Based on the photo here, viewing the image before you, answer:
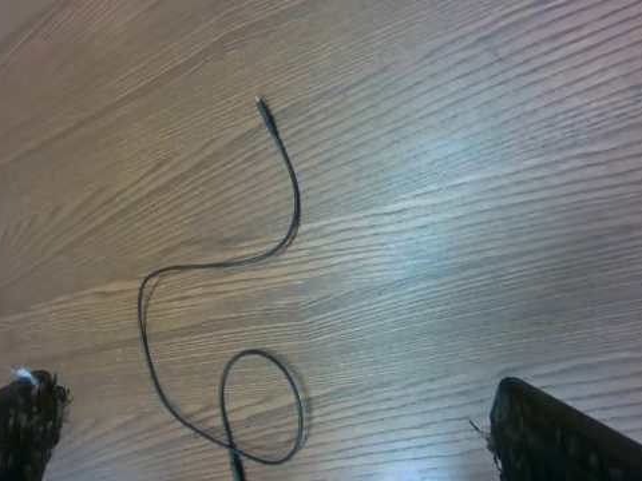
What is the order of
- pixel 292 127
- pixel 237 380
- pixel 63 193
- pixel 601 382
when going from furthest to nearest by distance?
pixel 63 193 > pixel 237 380 > pixel 292 127 > pixel 601 382

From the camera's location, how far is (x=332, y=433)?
1.421ft

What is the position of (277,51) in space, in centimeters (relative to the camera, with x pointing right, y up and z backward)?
(-4.5, 19.2, -43.5)

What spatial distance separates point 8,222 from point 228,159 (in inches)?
14.67

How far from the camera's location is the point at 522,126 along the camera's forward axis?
36.7cm

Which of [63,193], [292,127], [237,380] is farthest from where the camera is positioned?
[63,193]

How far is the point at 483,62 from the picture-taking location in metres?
0.374

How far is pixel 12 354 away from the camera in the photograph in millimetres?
589

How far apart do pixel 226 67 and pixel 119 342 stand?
0.352 metres

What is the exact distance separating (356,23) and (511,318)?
0.299 m

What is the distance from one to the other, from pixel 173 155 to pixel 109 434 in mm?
365

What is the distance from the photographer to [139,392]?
1.683 feet

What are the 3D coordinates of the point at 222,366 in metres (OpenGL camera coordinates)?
(-0.109, -0.139, -0.472)

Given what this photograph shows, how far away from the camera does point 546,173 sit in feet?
1.191

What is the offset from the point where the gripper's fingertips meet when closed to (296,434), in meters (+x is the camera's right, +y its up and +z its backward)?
(-0.018, -0.166, -0.351)

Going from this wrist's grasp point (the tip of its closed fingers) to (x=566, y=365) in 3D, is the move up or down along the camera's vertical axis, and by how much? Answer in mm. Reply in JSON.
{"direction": "down", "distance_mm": 66}

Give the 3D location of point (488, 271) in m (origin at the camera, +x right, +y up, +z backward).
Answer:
(0.141, -0.026, -0.380)

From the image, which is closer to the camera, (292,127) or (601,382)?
(601,382)

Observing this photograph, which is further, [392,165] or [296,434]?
[296,434]

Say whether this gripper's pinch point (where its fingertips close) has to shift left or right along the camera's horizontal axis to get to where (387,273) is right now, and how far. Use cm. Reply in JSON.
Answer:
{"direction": "right", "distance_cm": 6.8}

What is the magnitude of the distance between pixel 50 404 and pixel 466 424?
0.380 meters

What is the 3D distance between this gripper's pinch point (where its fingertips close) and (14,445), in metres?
0.051

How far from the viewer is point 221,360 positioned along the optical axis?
1.549 feet

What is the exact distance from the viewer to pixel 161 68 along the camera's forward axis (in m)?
0.483

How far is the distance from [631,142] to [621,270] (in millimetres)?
97

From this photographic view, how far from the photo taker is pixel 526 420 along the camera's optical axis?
8.7cm

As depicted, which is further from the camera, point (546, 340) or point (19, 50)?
point (19, 50)
